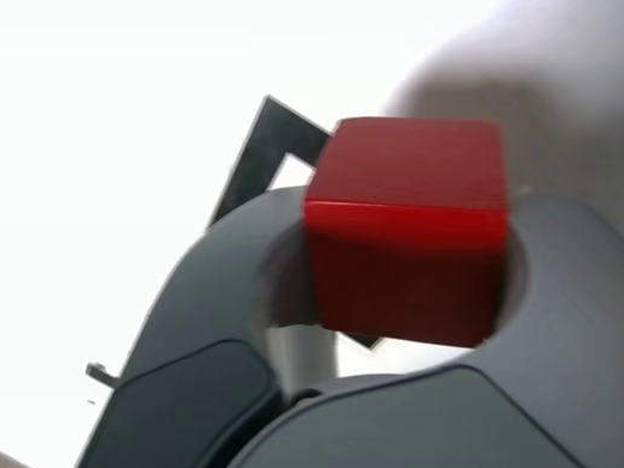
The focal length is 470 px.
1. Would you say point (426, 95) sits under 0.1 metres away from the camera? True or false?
false
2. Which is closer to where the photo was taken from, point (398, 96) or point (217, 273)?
point (217, 273)
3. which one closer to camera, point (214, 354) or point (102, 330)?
point (214, 354)
